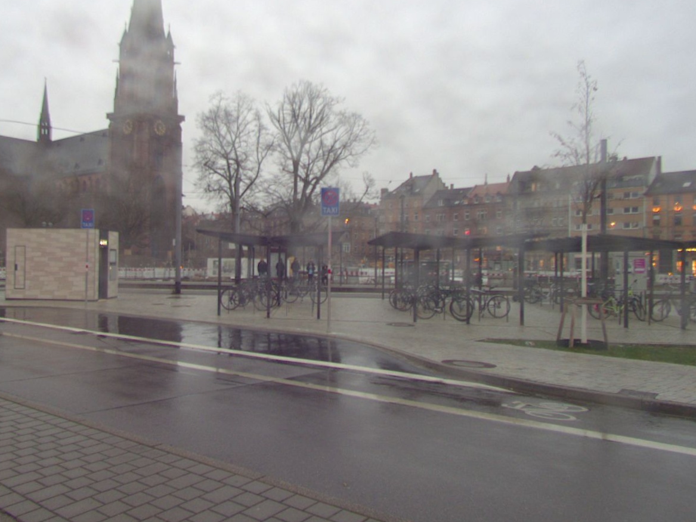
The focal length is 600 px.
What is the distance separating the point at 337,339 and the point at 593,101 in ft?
24.0

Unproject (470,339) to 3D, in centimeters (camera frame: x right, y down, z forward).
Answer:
(278, 177, 1456)

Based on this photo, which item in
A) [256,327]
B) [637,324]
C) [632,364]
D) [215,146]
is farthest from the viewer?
[215,146]

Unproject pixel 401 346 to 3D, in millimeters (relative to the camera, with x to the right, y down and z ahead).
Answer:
(919, 1528, 11256)

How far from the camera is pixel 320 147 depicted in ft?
230

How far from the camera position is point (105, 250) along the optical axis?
23.4 metres

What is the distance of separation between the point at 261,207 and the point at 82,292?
1548 inches

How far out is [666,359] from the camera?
1157 centimetres

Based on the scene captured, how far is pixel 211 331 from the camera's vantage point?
1360 centimetres

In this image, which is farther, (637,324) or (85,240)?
(85,240)

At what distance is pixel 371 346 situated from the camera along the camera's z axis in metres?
11.6

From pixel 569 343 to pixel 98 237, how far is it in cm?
1411

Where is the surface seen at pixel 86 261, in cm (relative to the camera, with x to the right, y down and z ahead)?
(-862, 4, 1864)

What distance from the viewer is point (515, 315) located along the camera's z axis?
21.0 metres

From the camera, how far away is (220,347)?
1747 centimetres

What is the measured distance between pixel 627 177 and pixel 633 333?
5.42 meters

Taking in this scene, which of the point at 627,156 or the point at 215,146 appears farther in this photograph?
the point at 215,146

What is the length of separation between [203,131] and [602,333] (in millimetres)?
53826

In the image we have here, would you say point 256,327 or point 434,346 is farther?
point 256,327

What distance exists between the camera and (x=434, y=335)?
14.8m

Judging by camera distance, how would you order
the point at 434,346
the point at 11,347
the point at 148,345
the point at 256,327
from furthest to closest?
the point at 11,347, the point at 256,327, the point at 434,346, the point at 148,345

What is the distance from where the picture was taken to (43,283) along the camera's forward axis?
71.6 feet

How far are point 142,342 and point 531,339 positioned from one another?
899 centimetres
